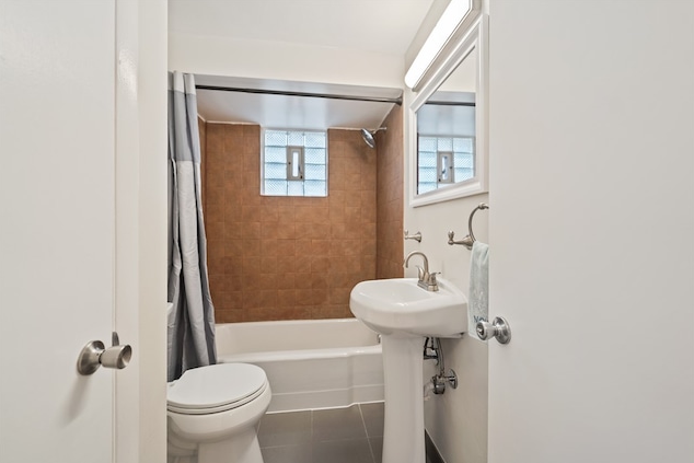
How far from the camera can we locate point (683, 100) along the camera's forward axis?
35 cm

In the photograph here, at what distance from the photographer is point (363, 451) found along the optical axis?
163cm

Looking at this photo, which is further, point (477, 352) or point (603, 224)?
point (477, 352)

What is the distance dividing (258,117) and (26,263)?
243cm

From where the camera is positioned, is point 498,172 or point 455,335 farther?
point 455,335

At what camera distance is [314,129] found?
9.53ft

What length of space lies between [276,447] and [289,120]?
2.35m

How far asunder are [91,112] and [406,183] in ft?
5.62

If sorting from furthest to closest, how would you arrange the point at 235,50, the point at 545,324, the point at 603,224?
the point at 235,50 → the point at 545,324 → the point at 603,224

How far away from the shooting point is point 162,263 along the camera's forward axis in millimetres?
882

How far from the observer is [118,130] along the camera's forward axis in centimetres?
62

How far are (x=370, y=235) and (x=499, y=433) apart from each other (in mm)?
2268

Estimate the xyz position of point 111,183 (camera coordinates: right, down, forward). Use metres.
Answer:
(-0.45, -0.09, 0.60)

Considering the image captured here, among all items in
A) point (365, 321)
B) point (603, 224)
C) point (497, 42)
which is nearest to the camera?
point (603, 224)

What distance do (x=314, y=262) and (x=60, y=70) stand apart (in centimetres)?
245

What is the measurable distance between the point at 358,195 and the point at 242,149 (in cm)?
112

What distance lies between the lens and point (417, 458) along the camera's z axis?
1349mm

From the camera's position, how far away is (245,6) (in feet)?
5.25

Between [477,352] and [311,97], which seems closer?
[477,352]

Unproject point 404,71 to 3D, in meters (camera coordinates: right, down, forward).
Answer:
(0.38, -1.05, 2.04)

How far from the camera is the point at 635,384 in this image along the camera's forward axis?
0.40 metres

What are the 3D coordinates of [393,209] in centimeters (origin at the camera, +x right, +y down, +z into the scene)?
(35, -17, 236)

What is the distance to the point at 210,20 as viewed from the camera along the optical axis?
67.2 inches
